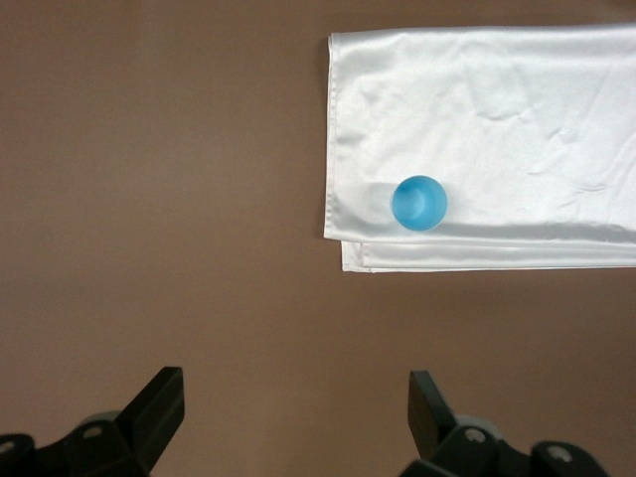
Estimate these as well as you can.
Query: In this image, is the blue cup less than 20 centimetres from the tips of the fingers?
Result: no
